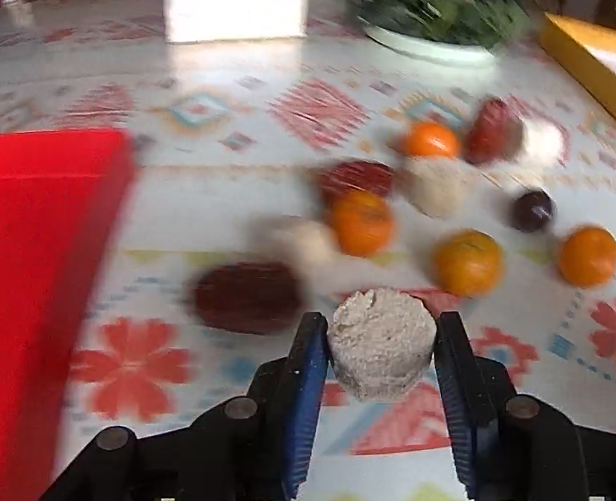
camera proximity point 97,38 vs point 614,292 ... point 614,292
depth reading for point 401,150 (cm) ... 29
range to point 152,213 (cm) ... 24
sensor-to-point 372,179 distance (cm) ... 23
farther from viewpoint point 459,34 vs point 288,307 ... point 459,34
